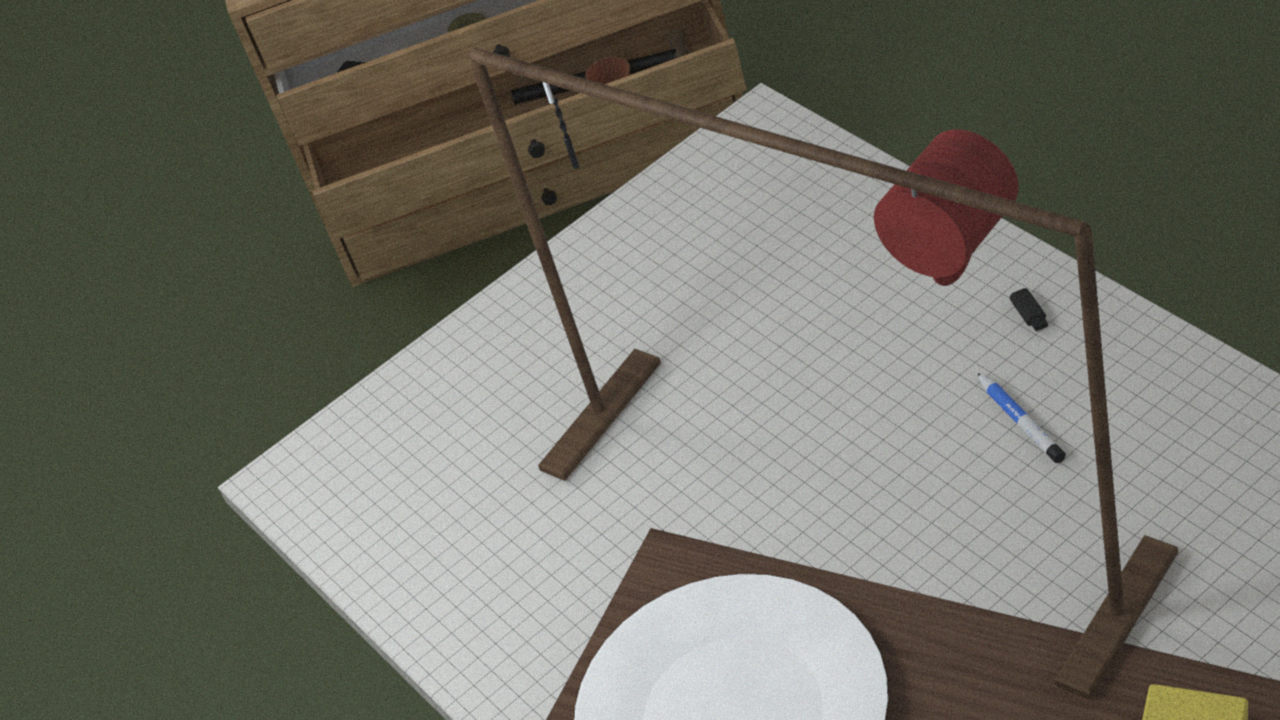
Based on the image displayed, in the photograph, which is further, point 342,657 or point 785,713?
point 342,657

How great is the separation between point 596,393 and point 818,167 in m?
0.380

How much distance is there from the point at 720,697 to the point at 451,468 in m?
0.390

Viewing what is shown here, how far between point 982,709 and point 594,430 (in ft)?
1.550

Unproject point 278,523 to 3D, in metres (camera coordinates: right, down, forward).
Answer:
(-0.342, 0.154, 1.962)

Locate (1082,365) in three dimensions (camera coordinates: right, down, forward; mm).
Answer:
(400, 5, 1878)

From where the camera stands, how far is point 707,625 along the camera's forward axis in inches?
69.29

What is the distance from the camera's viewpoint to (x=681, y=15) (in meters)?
3.412

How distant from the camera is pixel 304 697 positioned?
299.2 cm

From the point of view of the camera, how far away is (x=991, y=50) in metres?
3.628

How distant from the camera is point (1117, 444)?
1808 millimetres

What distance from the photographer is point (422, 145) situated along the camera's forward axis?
339.0 cm

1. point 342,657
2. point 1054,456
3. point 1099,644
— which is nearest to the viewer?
point 1099,644

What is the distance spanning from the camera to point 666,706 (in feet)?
5.639

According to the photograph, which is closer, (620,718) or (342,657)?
(620,718)

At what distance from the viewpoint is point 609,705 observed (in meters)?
1.722

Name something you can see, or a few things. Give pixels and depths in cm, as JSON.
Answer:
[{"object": "mug", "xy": [939, 221], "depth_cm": 145.1}]

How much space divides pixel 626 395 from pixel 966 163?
0.574 m
